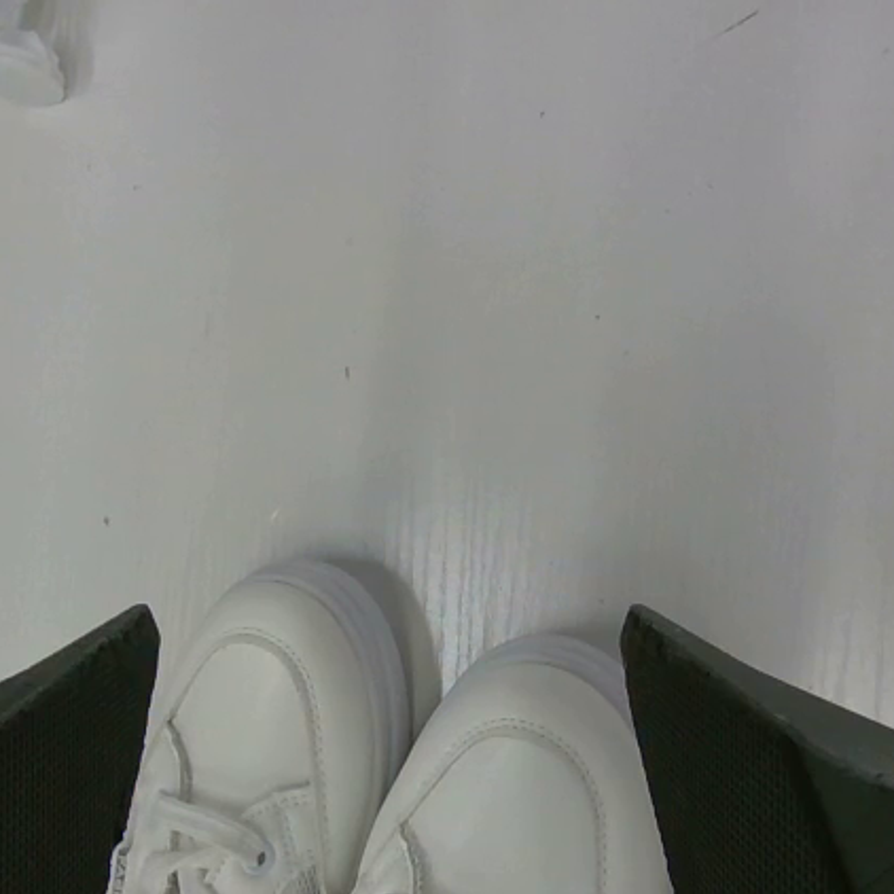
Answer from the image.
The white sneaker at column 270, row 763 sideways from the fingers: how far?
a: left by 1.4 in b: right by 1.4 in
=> a
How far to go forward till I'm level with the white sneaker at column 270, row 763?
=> 0.7 in
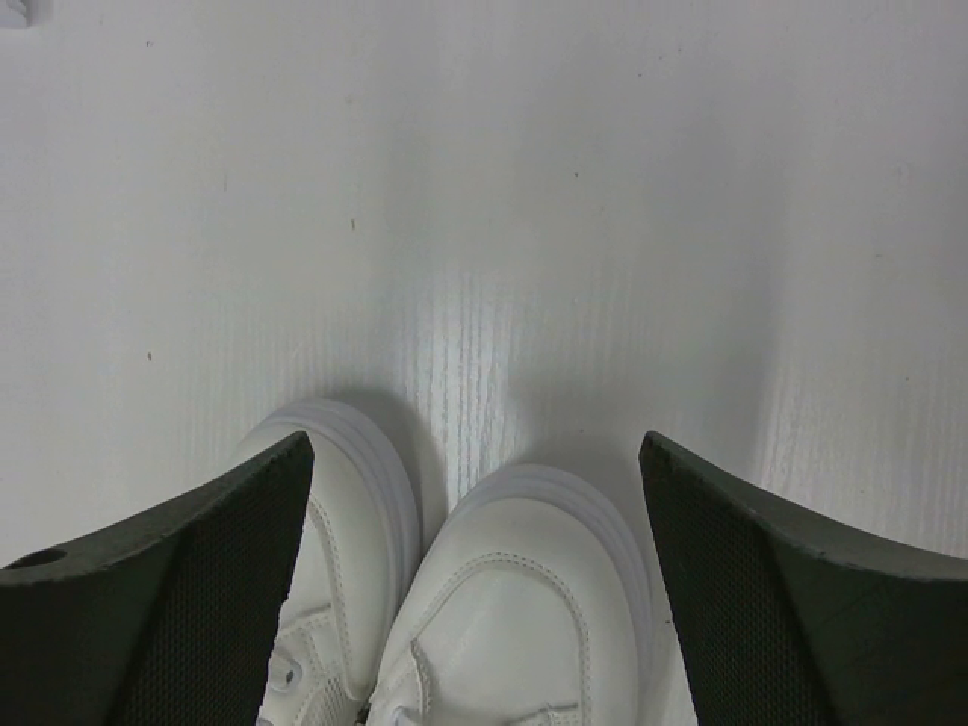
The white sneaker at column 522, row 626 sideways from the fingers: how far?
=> right by 0.5 in
